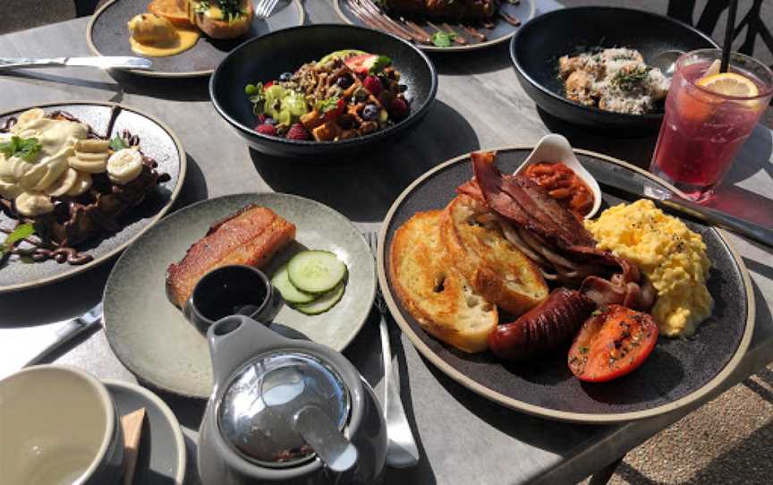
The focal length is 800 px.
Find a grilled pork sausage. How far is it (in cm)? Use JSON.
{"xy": [542, 326], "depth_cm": 55.5}
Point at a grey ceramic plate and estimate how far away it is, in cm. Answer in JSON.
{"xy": [551, 373], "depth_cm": 55.9}
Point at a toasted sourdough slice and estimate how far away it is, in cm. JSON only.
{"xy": [437, 285], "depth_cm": 61.2}
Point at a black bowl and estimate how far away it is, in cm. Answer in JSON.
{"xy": [306, 51], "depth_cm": 91.5}
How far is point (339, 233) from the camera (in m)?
0.678
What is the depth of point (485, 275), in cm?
58.6
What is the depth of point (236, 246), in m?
0.649
